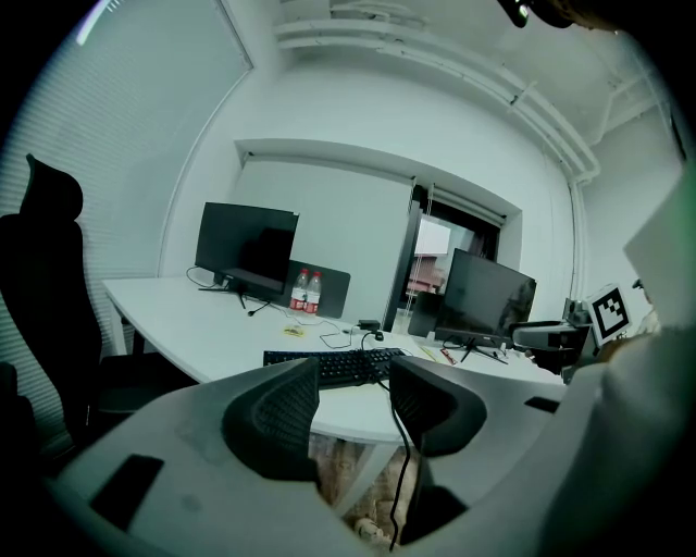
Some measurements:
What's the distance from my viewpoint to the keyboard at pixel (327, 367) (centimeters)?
approx. 36.3 centimeters
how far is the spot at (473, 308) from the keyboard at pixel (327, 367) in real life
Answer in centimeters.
approx. 65.0 centimeters
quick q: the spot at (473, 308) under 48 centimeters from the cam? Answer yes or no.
no
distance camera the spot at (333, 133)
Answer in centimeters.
approx. 81.7 centimeters
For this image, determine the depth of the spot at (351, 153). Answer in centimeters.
approx. 88.5 centimeters
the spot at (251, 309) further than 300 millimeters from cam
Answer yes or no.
yes
